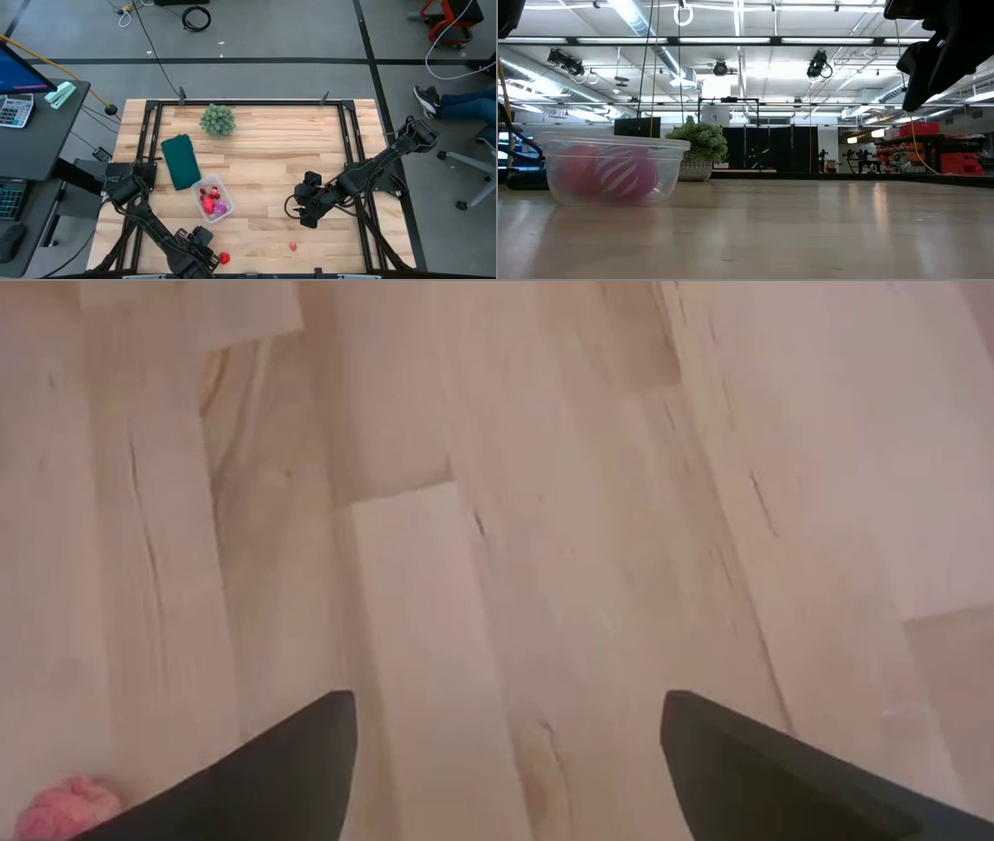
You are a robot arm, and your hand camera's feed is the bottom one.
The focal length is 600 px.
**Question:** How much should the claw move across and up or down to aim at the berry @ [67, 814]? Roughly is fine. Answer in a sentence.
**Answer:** 14cm left and 7cm down should do it.

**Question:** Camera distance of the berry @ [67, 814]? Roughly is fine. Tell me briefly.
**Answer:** About 19cm.

